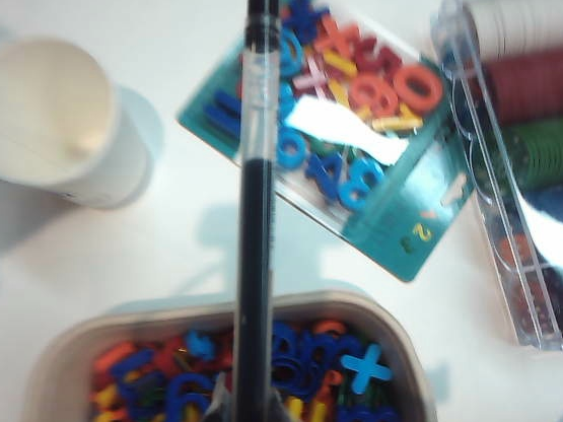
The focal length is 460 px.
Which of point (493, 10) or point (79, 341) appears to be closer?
point (79, 341)

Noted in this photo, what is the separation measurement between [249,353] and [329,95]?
226mm

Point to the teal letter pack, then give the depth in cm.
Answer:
(406, 219), 28.0 cm

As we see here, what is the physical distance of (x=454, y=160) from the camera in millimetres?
287

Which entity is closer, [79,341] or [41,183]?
[41,183]

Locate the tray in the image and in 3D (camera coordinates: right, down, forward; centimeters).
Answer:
[52,387], at (-11.2, 8.6, 22.6)

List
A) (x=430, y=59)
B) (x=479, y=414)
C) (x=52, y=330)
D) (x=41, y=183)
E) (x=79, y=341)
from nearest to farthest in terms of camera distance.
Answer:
1. (x=41, y=183)
2. (x=79, y=341)
3. (x=479, y=414)
4. (x=52, y=330)
5. (x=430, y=59)

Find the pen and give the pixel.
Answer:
(255, 235)

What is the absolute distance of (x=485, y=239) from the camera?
0.906 feet

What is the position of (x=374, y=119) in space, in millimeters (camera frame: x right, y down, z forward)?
(57, -56, 284)

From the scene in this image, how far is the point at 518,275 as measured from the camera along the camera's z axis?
0.250 metres

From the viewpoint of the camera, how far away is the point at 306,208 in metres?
0.284

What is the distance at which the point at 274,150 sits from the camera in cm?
9.7

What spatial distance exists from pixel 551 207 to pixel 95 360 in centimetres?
25.4

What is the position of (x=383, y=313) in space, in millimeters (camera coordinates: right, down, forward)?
(49, 50, 220)

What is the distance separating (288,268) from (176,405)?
0.097 metres

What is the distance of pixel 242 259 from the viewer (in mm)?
93

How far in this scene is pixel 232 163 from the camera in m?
0.293

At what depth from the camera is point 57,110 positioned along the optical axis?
263mm

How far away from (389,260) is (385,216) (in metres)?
0.027
